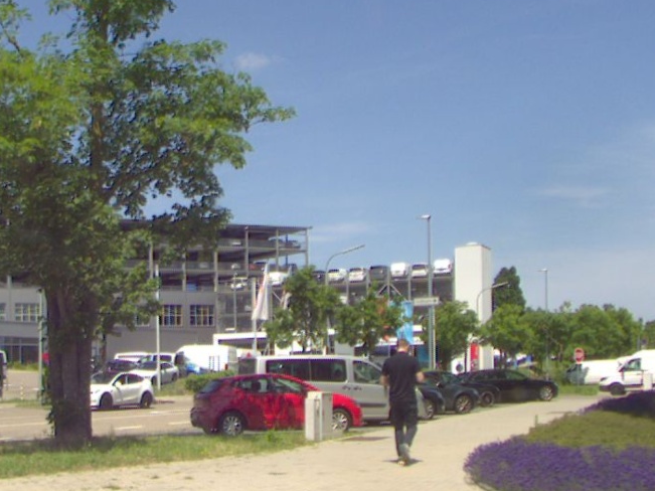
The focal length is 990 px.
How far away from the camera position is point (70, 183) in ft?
51.4

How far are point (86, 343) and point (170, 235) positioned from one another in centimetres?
258

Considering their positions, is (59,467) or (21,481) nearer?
(21,481)

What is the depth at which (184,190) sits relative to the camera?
69.9 ft

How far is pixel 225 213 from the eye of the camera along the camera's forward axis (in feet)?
63.3

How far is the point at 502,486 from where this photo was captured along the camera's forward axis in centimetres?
1126

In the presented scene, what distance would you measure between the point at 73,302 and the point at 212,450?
377cm

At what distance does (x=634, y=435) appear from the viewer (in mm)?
15975

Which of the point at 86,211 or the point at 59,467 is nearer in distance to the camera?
the point at 59,467

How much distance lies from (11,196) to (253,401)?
7.90 m

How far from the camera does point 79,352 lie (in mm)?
18286

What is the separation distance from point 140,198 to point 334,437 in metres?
6.74

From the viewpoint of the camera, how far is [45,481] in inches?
537

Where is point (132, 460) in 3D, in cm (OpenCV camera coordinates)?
(-316, 334, 1572)

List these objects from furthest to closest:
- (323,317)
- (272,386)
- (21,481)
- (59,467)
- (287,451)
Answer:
(323,317)
(272,386)
(287,451)
(59,467)
(21,481)

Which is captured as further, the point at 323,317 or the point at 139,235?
the point at 323,317

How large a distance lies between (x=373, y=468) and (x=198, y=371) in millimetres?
54065

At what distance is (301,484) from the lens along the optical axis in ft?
42.3

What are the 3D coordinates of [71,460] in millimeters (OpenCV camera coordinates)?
(-4071, 3259, 15236)

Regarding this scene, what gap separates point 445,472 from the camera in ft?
45.9

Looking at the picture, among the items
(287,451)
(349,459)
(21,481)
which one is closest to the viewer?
(21,481)

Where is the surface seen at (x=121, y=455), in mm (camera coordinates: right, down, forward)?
(-3405, 3309, 15979)

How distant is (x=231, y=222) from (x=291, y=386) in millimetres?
6437
